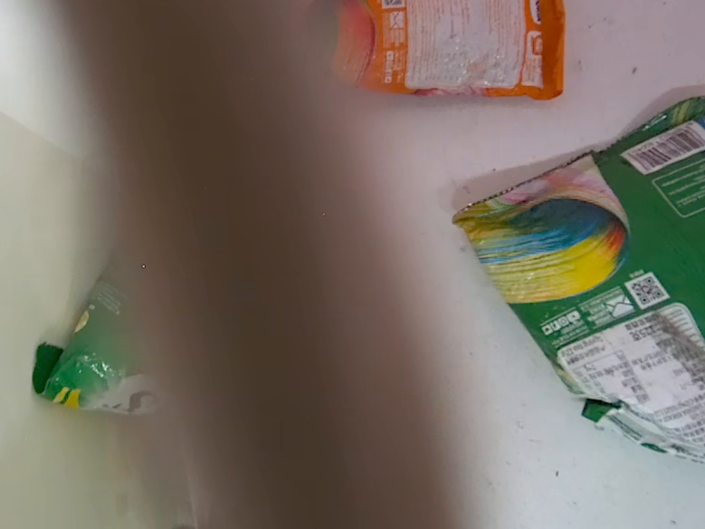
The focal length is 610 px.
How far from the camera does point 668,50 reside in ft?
1.189

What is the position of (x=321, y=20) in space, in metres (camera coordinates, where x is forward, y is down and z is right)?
(0.336, -0.127, -0.019)

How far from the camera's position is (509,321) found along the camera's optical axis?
1.148ft

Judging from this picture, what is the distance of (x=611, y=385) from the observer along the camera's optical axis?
30.7cm

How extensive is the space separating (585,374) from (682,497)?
0.073m

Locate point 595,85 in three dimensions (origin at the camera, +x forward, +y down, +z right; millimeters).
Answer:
(363, -91, 123)

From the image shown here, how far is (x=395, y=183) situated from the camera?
0.364m

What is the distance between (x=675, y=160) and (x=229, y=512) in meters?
0.296

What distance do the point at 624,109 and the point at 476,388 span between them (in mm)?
157

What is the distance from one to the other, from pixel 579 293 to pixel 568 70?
0.122 metres

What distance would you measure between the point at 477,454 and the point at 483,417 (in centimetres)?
1.8

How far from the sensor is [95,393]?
23.2cm

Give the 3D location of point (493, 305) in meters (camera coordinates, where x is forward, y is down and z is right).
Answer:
(0.352, 0.019, 0.068)

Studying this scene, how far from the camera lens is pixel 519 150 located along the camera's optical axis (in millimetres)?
361

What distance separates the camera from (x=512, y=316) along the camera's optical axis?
1.148 ft

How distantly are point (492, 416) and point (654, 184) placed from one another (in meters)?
0.129

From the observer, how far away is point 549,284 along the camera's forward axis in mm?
320

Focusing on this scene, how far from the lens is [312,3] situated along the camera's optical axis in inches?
13.32
